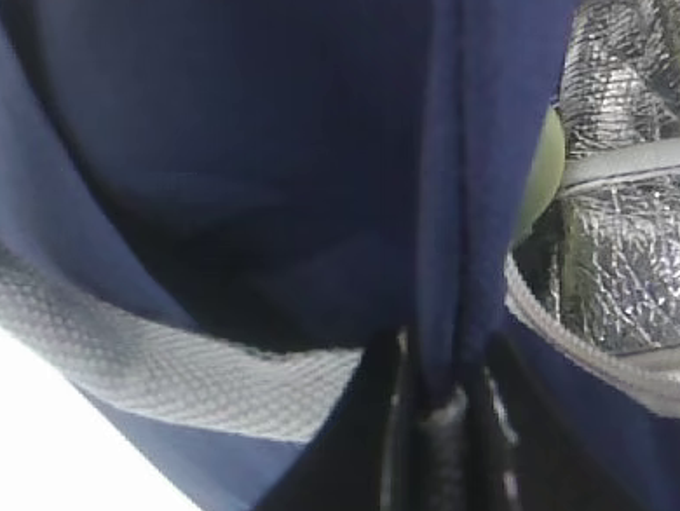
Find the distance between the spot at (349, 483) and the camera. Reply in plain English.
8.2 centimeters, roughly.
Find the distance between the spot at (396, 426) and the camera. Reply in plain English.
9.3 centimeters, roughly.
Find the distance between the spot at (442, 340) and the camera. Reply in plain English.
10.7 centimeters, roughly.
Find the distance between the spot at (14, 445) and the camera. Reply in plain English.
27.7 centimeters, roughly.
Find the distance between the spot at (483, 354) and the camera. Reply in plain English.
10.7 centimeters, roughly.
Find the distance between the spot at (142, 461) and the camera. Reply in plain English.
28.6 centimeters, roughly.
